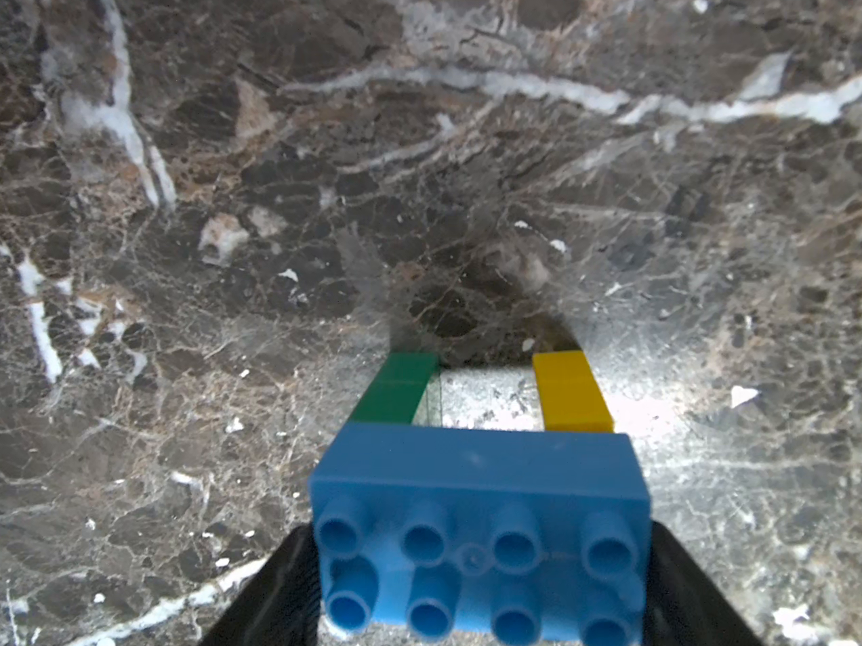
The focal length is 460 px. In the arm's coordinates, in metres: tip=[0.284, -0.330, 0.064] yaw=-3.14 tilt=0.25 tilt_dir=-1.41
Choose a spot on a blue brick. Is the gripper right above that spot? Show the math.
Blue brick: pixel (481, 529)
Spot straight below the gripper: (468, 542)
Error right in the picture ≈ 0.003 m
Error up in the picture ≈ 0.012 m
Picture right, in the arm's axes = (cos(yaw), sin(yaw)) = (cos(-3.14), sin(-3.14)) = (-1.000, -0.002)
Picture up, in the arm's axes = (-sin(yaw), cos(yaw)) = (0.002, -1.000)
Move = error right · picture right + error up · picture up = 0.003 · (-1.000, -0.002) + 0.012 · (0.002, -1.000) = (-0.003, -0.012) m
Goal = tip + move = (0.284, -0.330) + (-0.003, -0.012) = (0.281, -0.342) m
Distance to move = √((-0.003)² + (-0.012)²) = 0.012 m
Lined up (within 0.02 m)? 0.012 < 0.02, so yes
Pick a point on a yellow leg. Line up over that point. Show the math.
Yellow leg: pixel (576, 411)
Spot straight below the gripper: (468, 542)
Error right in the picture ≈ 0.025 m
Error up in the picture ≈ 0.019 m
Picture right, in the arm's axes = (cos(yaw), sin(yaw)) = (cos(-3.14), sin(-3.14)) = (-1.000, -0.002)
Picture up, in the arm's axes = (-sin(yaw), cos(yaw)) = (0.002, -1.000)
Move = error right · picture right + error up · picture up = 0.025 · (-1.000, -0.002) + 0.019 · (0.002, -1.000) = (-0.025, -0.019) m
Goal = tip + move = (0.284, -0.330) + (-0.025, -0.019) = (0.259, -0.349) m
Distance to move = √((-0.025)² + (-0.019)²) = 0.031 m
Lined up before moving (within 0.02 m)? 0.031 ≥ 0.02, so no
